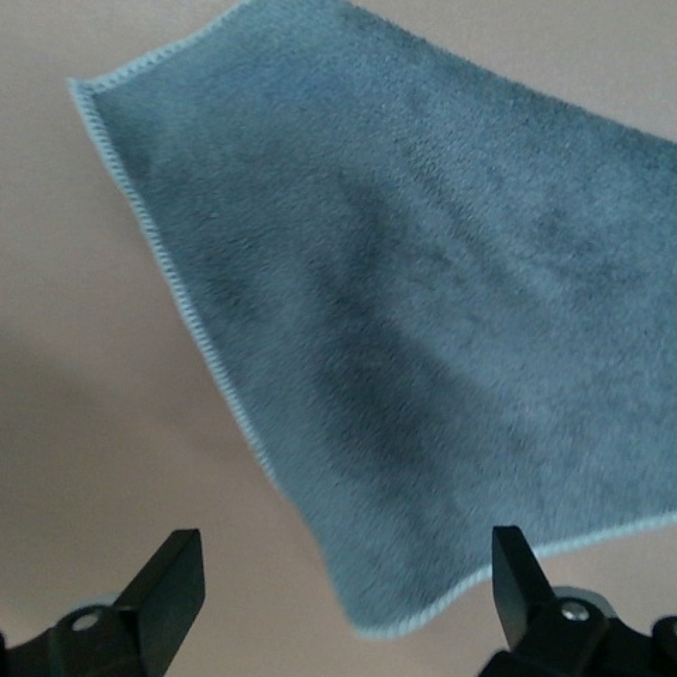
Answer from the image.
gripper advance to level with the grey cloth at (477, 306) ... 5.0 centimeters
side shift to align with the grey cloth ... Right: 4.6 centimeters
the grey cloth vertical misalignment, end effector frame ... Up: 6.7 centimeters
